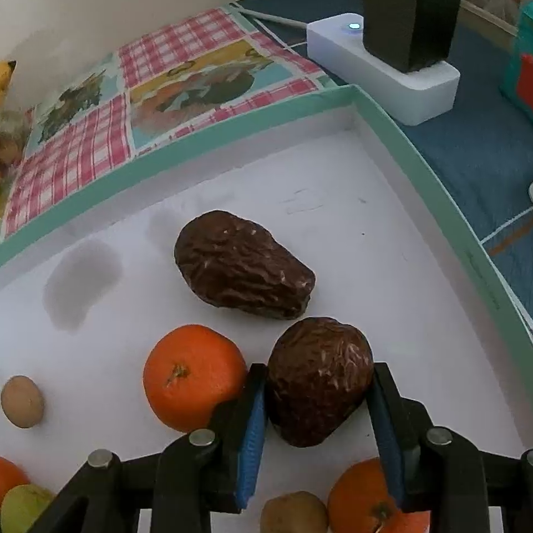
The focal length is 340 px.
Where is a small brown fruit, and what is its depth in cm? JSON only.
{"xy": [293, 519], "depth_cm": 8.9}
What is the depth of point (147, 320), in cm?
14.0
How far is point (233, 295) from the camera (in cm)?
12.0
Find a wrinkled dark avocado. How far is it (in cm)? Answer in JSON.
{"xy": [228, 259], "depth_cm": 11.6}
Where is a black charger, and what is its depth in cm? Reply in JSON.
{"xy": [398, 34], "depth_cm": 14.3}
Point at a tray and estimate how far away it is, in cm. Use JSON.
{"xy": [71, 304], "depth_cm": 14.5}
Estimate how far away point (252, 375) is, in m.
0.11
